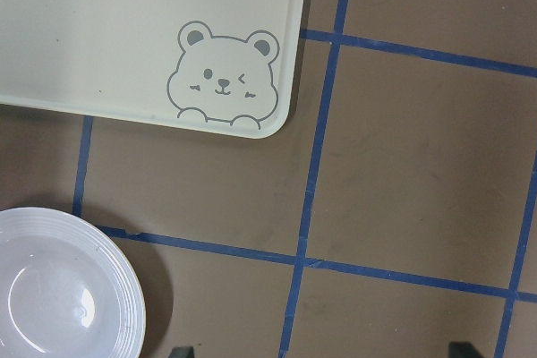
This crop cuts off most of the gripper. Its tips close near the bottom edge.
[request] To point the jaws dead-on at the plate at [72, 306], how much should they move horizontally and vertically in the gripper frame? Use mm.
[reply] left by 245 millimetres, then down by 78 millimetres
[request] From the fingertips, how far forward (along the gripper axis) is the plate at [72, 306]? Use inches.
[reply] 11.0 inches
